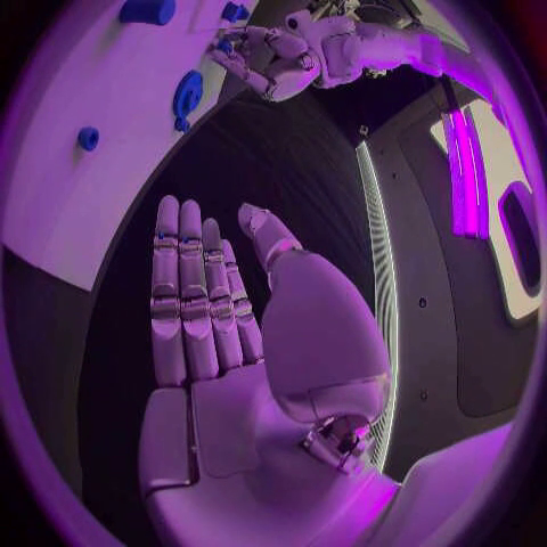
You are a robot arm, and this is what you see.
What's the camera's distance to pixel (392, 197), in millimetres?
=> 1584
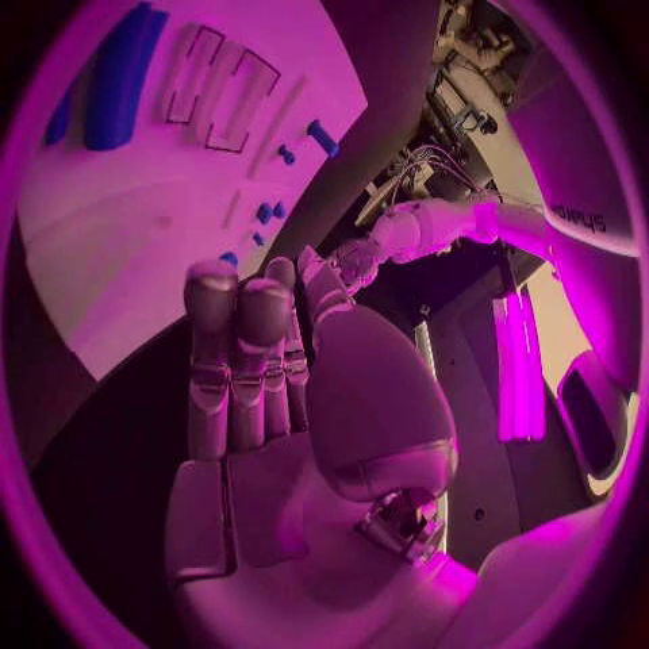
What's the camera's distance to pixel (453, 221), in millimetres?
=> 378
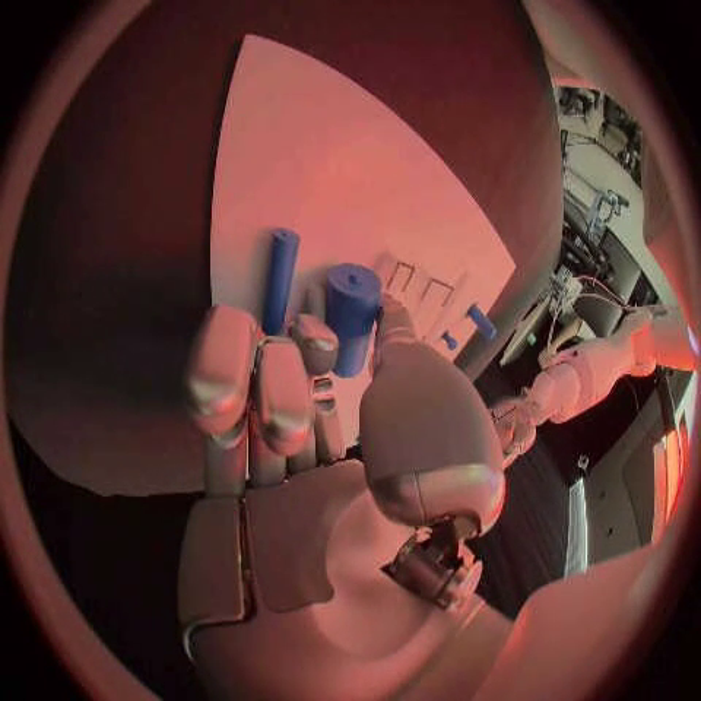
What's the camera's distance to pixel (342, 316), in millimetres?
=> 115
